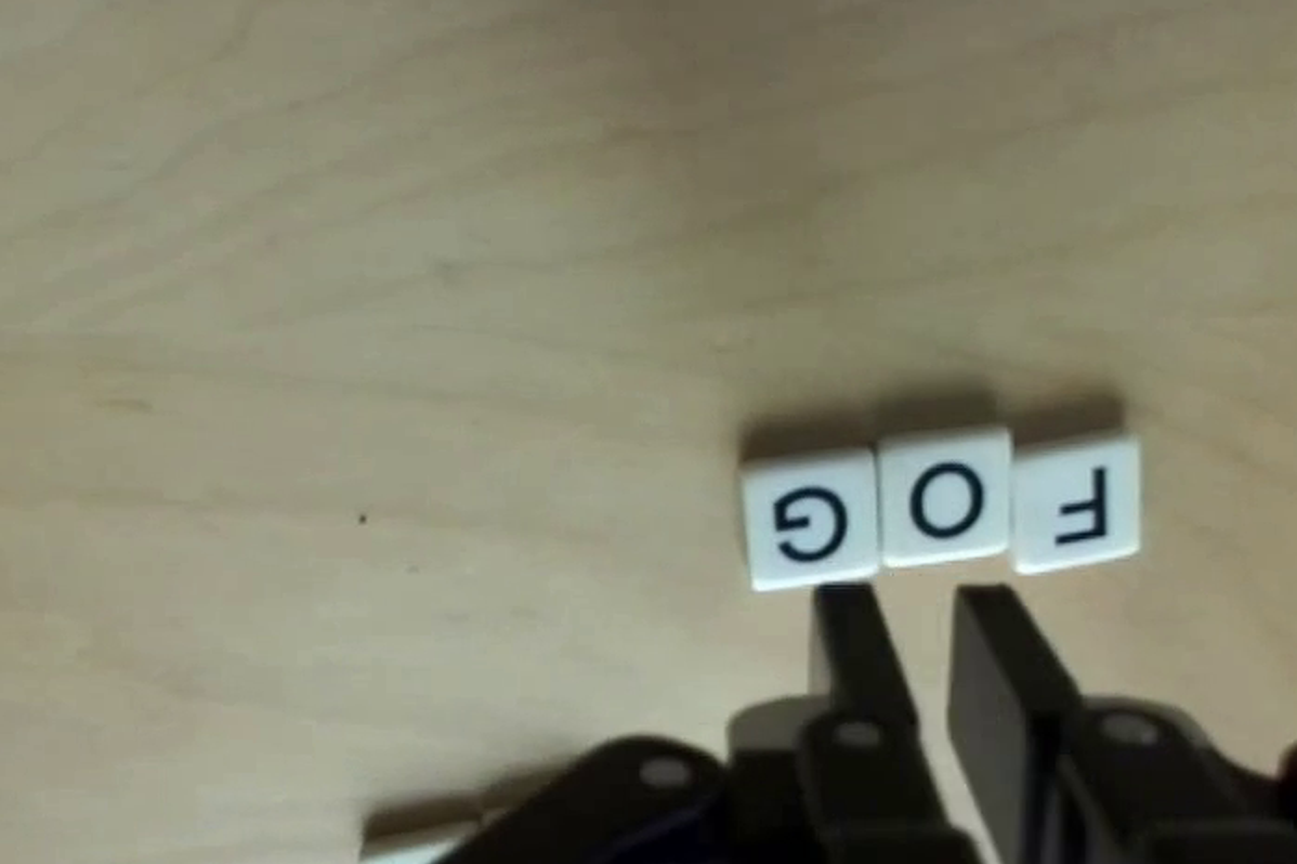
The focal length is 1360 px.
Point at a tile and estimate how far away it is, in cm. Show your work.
Pixel: (812, 489)
Edges: (745, 527), (876, 512)
Apparent size = sqrt((876 - 745)^2 + (527 - 512)^2) = 132 px
Physical size: about 1.9 cm
Distance from the camera = focal length * physical size / apparent size = 1360 * 1.9 / 132 = 19.6 cm
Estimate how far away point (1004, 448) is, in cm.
19.0
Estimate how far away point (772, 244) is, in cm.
17.7
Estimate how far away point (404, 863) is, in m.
0.20
